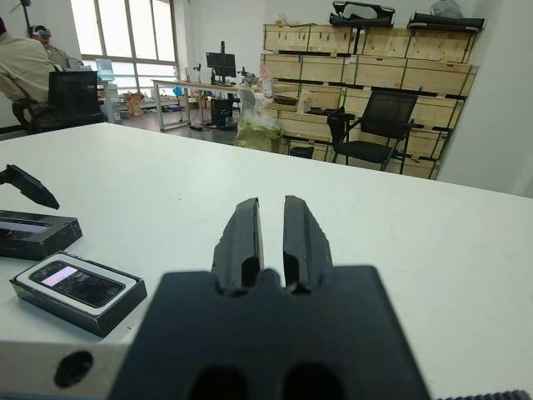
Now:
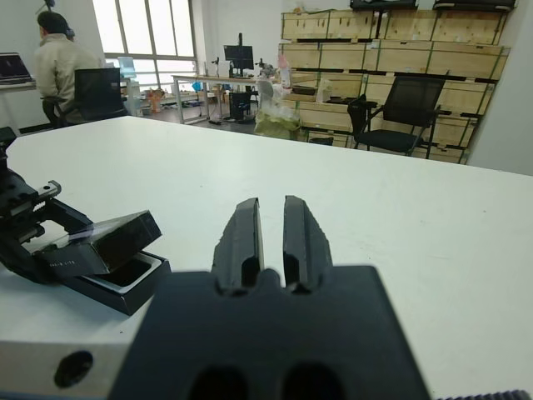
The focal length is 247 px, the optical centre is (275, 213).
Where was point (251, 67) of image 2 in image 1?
[234, 75]
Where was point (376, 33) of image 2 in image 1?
[354, 49]
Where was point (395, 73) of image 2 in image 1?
[371, 88]
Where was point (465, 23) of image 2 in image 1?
[436, 42]
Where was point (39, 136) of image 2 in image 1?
[9, 142]
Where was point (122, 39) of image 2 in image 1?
[101, 41]
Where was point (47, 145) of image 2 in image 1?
[17, 152]
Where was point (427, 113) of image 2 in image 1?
[401, 126]
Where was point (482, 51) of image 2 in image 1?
[452, 69]
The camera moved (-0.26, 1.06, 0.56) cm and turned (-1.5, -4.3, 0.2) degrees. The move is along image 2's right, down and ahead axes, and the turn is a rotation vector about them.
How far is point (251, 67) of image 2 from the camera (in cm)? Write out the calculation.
In image 1: (234, 75)
Lens distortion: small
With the camera's turn undone = (234, 75) rotated by (1.5, 4.3, -0.2) degrees = (252, 68)
Disparity in x = 252 - 251 = 1 px, too small to triangulate
Estimated depth ≈ 373.2 cm
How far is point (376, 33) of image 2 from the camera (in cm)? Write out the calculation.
In image 1: (354, 49)
Lens distortion: small
With the camera's turn undone = (354, 49) rotated by (1.5, 4.3, -0.2) degrees = (376, 34)
Disparity in y = 34 - 33 = 1 px, too small to triangulate
Estimated depth ≈ 243.8 cm
